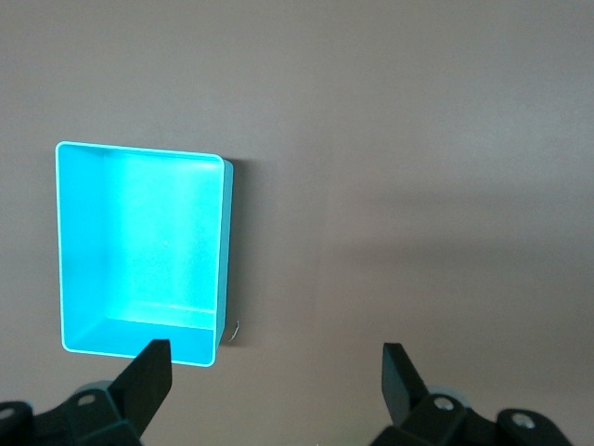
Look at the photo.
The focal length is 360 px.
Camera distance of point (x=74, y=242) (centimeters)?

55.0

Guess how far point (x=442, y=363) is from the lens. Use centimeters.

64.4

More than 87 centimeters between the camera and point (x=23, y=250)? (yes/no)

no

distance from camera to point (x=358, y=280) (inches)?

24.5

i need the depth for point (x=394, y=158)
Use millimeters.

585

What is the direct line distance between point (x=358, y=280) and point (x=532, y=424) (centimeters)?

53.3

